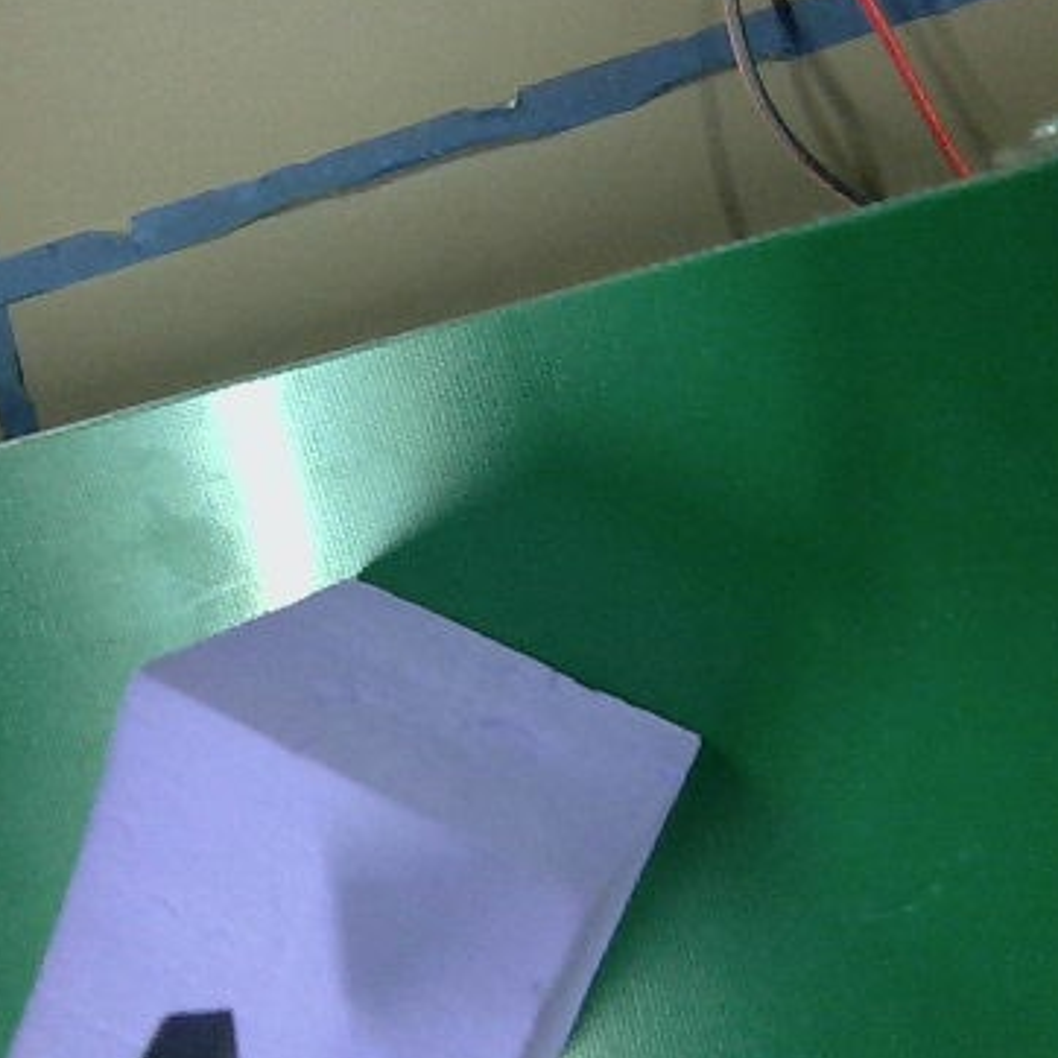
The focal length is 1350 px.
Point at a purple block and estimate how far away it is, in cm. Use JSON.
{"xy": [372, 834], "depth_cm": 15.3}
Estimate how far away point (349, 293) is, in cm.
27.6
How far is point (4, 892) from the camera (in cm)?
23.7
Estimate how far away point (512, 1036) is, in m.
0.151
